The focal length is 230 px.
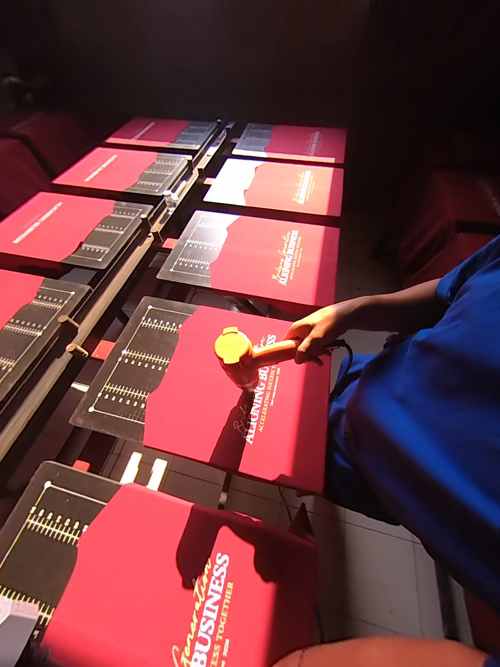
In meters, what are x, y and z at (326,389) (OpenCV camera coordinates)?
(0.188, 0.138, 0.551)

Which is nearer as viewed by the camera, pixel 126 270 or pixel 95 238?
pixel 126 270

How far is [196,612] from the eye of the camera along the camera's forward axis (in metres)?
0.380

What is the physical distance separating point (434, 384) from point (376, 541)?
1.325 metres

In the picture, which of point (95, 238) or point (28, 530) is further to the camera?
point (95, 238)

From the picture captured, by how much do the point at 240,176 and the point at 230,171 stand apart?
6.1 cm

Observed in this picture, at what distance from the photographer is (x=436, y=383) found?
0.858 ft

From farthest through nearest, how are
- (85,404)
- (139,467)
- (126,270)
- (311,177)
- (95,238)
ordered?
(139,467), (311,177), (95,238), (126,270), (85,404)

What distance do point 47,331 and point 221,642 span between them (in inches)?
32.16

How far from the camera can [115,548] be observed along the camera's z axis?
42.2 centimetres

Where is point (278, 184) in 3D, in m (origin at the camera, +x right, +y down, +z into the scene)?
(0.138, -0.709, 1.074)

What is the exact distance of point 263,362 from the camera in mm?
413

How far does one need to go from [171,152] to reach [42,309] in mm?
1185

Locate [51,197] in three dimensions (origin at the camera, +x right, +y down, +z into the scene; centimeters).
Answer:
(-96.1, -66.1, 109.2)

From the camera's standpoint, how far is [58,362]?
2.028 feet

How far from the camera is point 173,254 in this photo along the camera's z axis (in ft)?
2.771

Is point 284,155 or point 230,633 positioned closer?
point 230,633

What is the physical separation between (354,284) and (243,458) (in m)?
2.008

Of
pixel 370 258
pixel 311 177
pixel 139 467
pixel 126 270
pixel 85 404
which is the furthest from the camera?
pixel 370 258

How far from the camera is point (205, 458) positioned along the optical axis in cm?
49.2

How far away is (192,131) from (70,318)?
1476 mm

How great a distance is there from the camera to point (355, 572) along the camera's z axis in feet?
3.467

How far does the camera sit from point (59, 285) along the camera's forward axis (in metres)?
0.783
